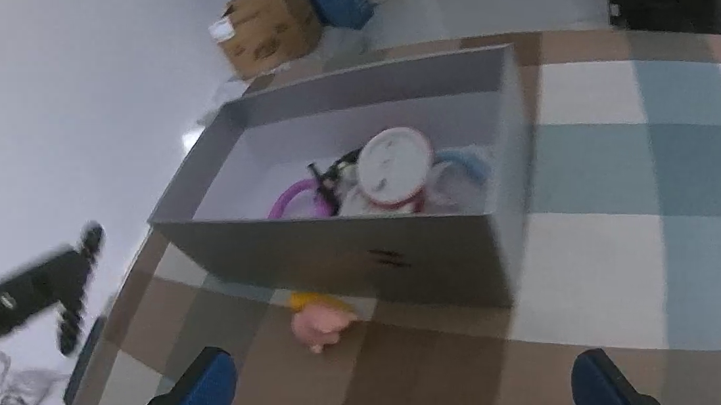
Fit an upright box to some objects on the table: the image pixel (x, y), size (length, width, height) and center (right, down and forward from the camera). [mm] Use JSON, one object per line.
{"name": "pink toy", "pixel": [317, 325], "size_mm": [30, 15, 22], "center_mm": [-16, 55, 173]}

